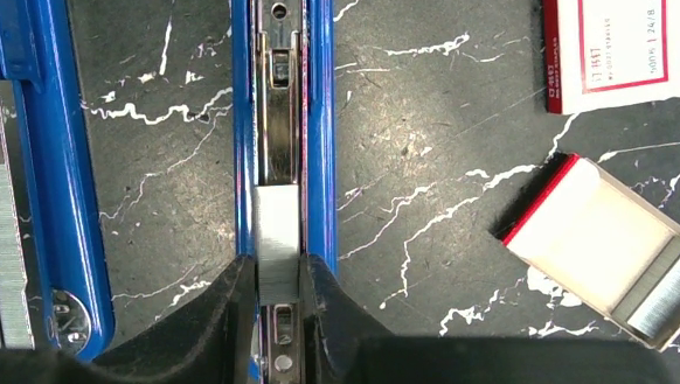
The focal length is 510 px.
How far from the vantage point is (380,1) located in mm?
168

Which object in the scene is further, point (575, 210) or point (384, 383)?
point (575, 210)

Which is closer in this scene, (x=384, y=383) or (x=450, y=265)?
(x=384, y=383)

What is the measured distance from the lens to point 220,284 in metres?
0.118

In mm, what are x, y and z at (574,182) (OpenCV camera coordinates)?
(76, -3, 172)

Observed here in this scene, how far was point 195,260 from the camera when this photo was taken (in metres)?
0.182

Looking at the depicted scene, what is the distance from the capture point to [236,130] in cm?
16.3

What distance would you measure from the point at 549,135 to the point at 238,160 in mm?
106

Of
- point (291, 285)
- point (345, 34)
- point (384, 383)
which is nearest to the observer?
point (384, 383)

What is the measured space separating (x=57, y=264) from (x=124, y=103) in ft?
0.198

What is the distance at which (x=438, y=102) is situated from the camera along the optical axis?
6.91 inches

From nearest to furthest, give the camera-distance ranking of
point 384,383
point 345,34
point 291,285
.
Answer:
point 384,383
point 291,285
point 345,34

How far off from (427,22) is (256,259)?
9.5 centimetres

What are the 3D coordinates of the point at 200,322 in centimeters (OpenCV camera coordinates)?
(-2.6, 2.4, 9.0)

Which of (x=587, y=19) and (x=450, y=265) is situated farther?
(x=450, y=265)

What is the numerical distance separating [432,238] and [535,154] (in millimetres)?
46

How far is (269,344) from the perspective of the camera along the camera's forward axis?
153 mm

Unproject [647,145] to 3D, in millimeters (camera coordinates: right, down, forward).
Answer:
(106, -16, 183)

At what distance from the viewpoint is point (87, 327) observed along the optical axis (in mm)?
176

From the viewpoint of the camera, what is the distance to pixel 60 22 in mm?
158

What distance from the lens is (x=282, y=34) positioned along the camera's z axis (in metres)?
0.145

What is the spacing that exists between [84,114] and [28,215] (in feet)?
0.131

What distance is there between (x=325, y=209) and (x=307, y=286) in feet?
0.149
